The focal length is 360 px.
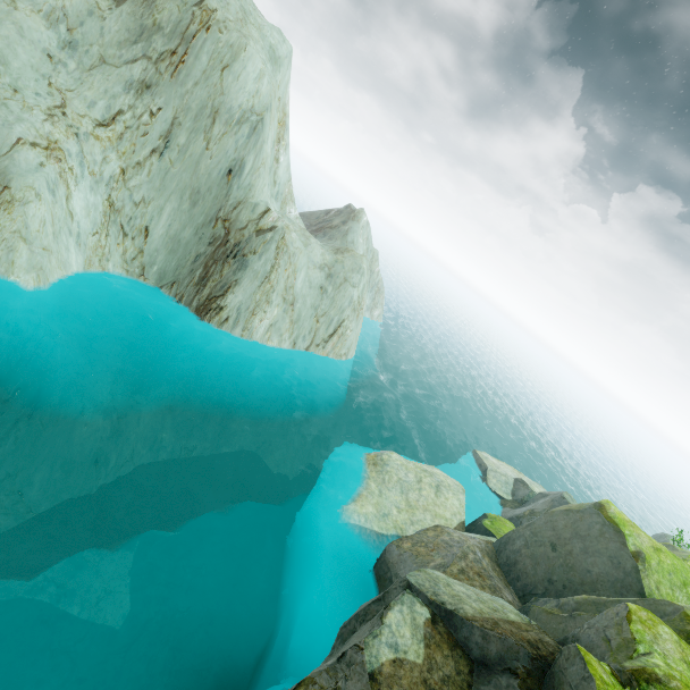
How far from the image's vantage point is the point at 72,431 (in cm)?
1582

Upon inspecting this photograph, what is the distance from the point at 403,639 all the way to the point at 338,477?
32.5 feet

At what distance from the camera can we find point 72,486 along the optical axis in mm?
16770

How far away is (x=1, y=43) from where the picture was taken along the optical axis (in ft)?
44.6

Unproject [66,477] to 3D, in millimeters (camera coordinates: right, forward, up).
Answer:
(-12705, 16466, -6045)

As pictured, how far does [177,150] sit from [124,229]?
463cm

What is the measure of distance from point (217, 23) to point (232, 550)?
23.0 metres

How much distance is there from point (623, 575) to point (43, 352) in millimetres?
22371

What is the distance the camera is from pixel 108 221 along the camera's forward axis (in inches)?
674

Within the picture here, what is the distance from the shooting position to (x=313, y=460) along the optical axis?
28105mm

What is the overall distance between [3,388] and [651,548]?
24438mm

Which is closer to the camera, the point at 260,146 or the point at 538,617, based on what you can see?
the point at 538,617

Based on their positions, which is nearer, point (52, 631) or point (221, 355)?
point (52, 631)

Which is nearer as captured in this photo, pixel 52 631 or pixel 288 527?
pixel 52 631

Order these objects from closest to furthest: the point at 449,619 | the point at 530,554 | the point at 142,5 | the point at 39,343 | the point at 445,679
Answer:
1. the point at 445,679
2. the point at 449,619
3. the point at 530,554
4. the point at 39,343
5. the point at 142,5

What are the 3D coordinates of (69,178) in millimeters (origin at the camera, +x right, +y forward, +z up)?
(-11336, 15078, 6834)

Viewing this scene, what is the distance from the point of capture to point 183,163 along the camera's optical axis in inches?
705

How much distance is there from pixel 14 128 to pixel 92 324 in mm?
7750

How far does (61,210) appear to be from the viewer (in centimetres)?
1492

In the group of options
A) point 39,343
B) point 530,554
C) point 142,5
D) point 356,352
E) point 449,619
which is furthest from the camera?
point 356,352

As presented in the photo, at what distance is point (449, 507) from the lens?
17883 millimetres

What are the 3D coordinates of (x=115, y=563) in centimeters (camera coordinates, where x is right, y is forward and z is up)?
(-760, 1190, -724)

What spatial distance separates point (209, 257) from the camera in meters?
19.2
